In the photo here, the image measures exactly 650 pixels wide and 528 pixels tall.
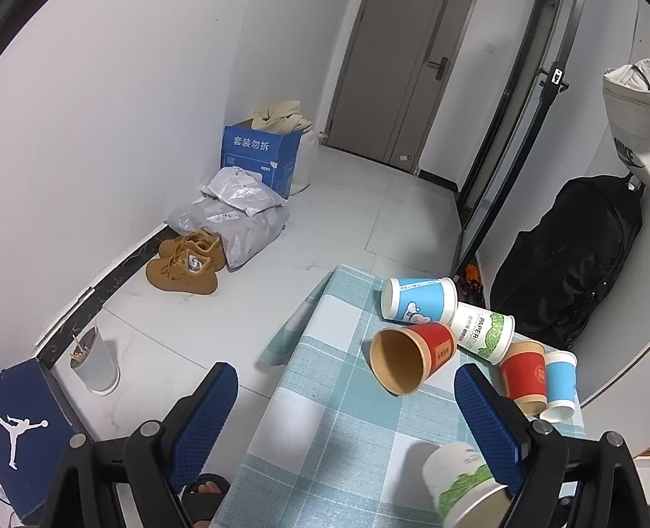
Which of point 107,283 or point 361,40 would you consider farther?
point 361,40

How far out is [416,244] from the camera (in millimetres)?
1385

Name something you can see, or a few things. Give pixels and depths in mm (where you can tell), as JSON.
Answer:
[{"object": "black backpack", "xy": [577, 261], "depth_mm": 387}, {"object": "blue box", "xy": [259, 155], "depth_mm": 1127}, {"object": "teal checked cloth", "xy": [327, 464], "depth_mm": 202}, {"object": "white bin", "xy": [95, 363]}]

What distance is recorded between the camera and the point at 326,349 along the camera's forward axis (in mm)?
300

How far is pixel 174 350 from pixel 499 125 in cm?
224.4

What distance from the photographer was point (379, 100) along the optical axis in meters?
2.074

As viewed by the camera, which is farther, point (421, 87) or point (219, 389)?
point (421, 87)

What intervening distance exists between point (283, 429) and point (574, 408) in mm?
345

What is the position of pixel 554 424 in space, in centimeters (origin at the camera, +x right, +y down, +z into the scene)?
(30.7, 20.9, 25.3)

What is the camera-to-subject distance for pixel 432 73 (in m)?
1.808

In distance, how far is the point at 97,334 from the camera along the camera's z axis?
479 millimetres

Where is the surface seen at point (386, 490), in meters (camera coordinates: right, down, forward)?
(0.050, 0.191, 0.189)

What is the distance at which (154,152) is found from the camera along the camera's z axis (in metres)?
0.774

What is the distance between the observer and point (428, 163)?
2233 millimetres

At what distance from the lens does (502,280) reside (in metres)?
0.636

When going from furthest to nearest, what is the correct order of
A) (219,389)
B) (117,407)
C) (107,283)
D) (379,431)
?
(107,283) → (117,407) → (379,431) → (219,389)

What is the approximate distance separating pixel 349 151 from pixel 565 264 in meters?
2.222

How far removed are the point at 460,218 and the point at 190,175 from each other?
5.363ft
